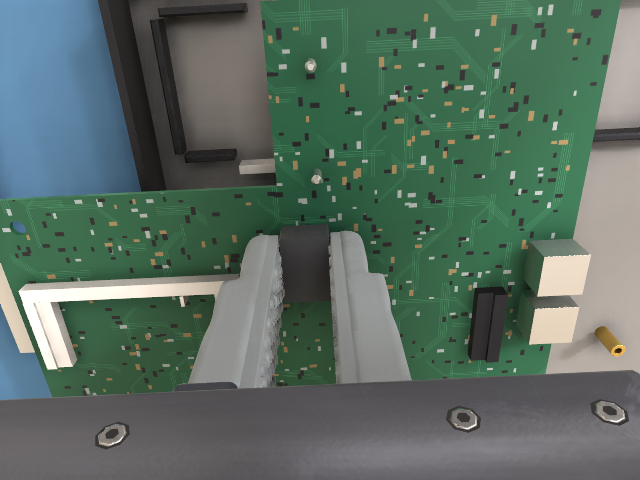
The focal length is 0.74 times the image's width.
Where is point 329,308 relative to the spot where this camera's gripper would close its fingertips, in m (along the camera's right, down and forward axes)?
(0.008, 0.019, 0.012)

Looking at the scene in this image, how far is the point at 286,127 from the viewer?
5.77 inches

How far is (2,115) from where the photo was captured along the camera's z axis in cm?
19.0

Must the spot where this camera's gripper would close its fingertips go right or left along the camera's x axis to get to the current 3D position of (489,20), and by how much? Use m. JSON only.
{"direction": "right", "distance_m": 0.052}

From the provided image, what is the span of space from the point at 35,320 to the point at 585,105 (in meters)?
0.196

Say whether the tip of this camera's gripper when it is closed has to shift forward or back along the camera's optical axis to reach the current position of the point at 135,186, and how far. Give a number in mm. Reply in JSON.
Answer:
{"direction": "forward", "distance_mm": 39}

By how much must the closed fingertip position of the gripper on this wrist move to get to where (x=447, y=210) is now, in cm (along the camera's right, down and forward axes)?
(4.7, -1.6, -0.4)

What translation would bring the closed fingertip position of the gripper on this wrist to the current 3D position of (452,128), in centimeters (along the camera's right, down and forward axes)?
(4.6, -4.1, -1.6)

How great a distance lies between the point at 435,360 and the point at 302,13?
0.435 ft

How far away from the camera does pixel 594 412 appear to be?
0.223 feet

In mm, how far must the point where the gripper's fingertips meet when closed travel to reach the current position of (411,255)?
37

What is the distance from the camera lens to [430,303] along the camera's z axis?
0.175 metres

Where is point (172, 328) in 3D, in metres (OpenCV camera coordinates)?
(-0.055, 0.033, 0.179)

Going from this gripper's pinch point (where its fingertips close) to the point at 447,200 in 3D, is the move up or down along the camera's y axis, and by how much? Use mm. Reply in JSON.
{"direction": "up", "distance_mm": 20}

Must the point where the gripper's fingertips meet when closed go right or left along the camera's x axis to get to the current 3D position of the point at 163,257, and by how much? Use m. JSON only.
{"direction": "left", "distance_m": 0.050}

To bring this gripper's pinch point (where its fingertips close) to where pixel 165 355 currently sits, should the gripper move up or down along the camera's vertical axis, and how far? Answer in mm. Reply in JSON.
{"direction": "down", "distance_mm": 38}

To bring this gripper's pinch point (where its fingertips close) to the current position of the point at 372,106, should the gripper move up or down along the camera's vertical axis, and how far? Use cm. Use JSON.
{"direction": "up", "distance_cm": 4.7}

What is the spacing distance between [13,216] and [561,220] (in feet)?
0.601

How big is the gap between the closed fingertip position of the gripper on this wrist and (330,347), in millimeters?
41

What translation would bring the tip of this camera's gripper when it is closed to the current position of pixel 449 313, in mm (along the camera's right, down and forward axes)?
(53, 21, 14)
